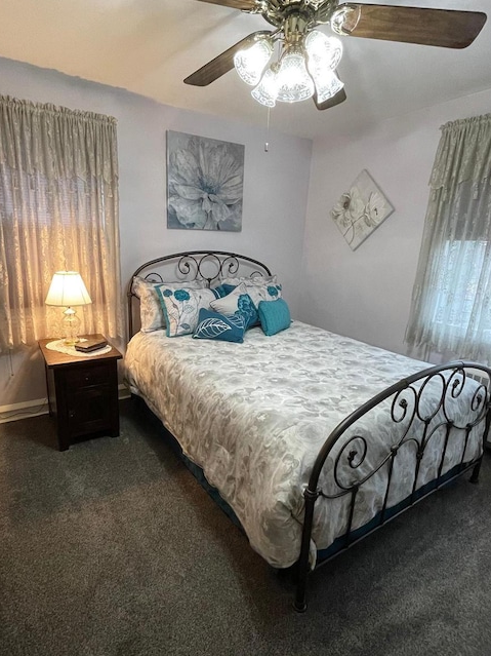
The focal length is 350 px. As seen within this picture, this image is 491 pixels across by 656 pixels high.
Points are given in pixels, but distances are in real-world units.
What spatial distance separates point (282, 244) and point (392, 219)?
1154 mm

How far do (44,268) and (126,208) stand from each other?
82cm

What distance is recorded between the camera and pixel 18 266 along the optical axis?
2440 millimetres

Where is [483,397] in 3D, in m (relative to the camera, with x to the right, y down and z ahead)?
(1.35, 0.40, 2.09)

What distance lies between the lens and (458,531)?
76.1 inches

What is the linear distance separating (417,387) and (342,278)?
2007 mm

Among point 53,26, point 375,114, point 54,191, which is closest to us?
point 53,26

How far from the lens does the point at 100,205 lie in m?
2.70

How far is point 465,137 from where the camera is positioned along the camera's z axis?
2.64 metres

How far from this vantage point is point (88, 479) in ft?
6.90

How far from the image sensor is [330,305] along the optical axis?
3880mm

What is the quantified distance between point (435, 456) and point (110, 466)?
6.28ft

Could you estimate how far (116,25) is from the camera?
6.03 feet

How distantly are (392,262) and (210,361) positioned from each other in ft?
6.66

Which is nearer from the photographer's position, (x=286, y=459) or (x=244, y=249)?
(x=286, y=459)

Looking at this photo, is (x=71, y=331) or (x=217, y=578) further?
(x=71, y=331)

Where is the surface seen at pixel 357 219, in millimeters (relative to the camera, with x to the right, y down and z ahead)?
(1075, -1053, 3484)

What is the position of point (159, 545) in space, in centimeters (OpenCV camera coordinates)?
(-43, 107, 169)

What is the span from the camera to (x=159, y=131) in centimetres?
294

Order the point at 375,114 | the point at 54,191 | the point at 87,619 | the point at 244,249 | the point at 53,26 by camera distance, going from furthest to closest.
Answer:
the point at 244,249 > the point at 375,114 > the point at 54,191 > the point at 53,26 > the point at 87,619

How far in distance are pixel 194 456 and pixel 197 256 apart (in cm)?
203

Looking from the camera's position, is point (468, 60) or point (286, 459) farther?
point (468, 60)

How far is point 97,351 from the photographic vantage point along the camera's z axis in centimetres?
243
